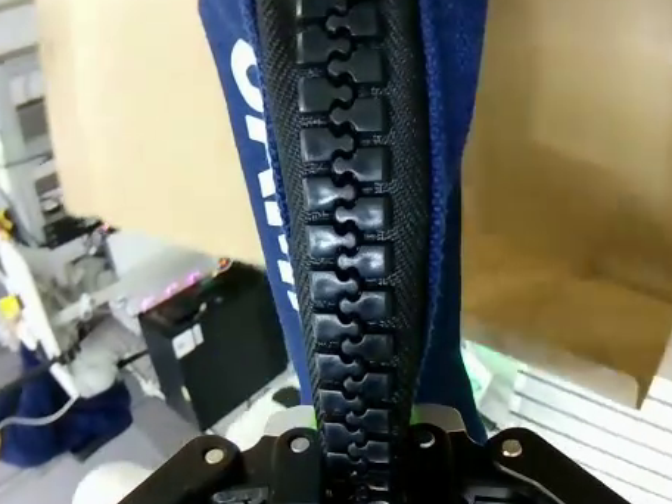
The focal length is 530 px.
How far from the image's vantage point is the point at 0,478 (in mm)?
2857

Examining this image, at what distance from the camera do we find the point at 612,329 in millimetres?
217

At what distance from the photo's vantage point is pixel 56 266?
1.906m

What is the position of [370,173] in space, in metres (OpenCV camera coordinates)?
(0.005, -0.012, 0.079)

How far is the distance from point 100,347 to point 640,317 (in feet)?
7.785

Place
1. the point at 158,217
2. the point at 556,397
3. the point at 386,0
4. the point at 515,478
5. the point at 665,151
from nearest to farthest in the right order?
the point at 386,0
the point at 515,478
the point at 665,151
the point at 158,217
the point at 556,397

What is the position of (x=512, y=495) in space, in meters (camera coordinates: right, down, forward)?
(0.034, 0.047, 0.093)

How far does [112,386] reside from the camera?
246.4 cm

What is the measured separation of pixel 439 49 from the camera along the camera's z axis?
0.259 feet

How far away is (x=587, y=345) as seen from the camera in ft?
0.693

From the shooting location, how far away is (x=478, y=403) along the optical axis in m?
0.536

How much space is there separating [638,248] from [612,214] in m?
0.022

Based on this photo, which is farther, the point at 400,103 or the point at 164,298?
the point at 164,298

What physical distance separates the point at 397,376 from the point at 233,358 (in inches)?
80.91

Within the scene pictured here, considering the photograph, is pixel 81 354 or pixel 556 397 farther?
pixel 81 354

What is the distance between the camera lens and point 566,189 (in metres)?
0.258

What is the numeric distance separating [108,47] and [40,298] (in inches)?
70.60
